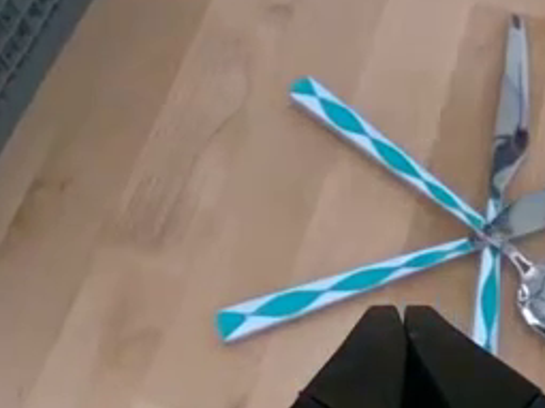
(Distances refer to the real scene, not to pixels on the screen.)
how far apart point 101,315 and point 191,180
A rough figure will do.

77 millimeters

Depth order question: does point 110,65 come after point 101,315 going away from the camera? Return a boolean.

true

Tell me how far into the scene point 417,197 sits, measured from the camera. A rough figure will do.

331 millimeters

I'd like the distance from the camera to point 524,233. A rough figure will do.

312 millimeters

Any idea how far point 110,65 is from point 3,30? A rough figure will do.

58 millimeters

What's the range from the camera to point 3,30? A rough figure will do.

345 millimeters

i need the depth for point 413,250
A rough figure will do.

319 millimeters

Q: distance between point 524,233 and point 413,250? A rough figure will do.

52 millimeters

